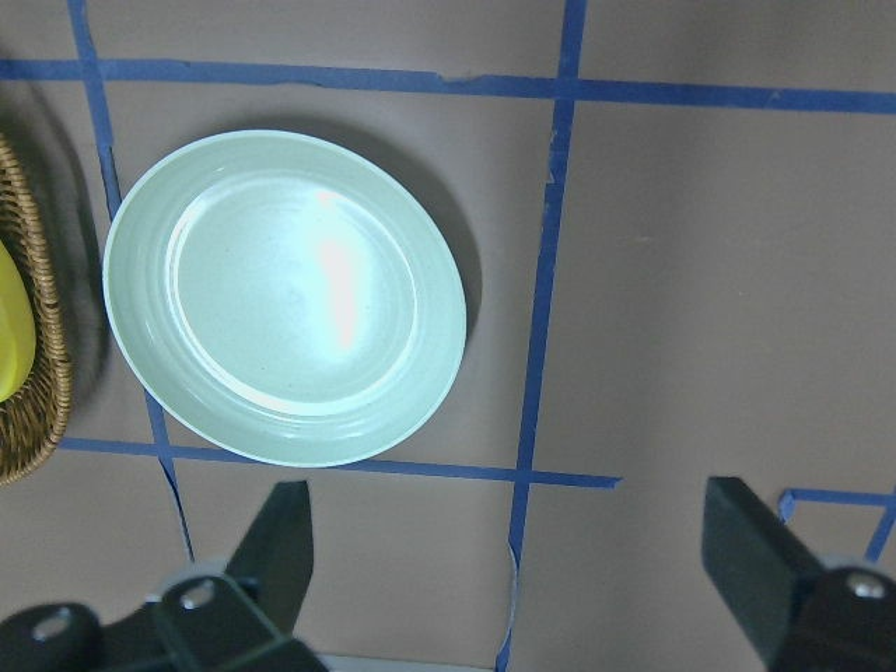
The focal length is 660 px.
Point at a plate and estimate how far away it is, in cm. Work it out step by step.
Pixel: (284, 293)
Edges: (153, 166), (415, 429)
Span in pixels = √((415 − 153)² + (429 − 166)²) = 371 px
Actual span ≈ 19.3 cm
Distance = focal length × actual span ÷ span in pixels = 660 × 19.3 ÷ 371 = 34.3 cm
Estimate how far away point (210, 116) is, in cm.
33.2
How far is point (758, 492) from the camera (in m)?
0.415
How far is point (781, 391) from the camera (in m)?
0.382
